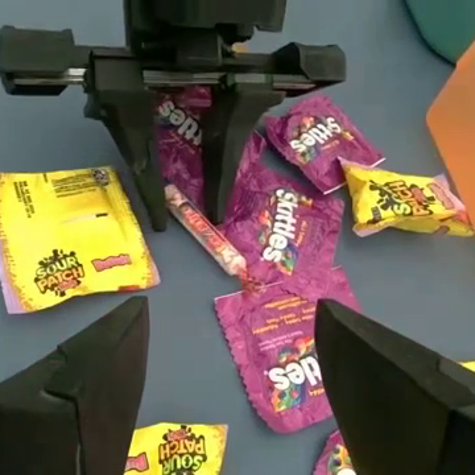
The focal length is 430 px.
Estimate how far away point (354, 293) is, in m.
0.250
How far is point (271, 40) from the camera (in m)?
0.359
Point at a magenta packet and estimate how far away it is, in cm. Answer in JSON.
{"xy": [265, 317], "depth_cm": 22.7}
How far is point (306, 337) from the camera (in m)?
0.225
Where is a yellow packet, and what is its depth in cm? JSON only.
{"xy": [71, 251], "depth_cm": 21.2}
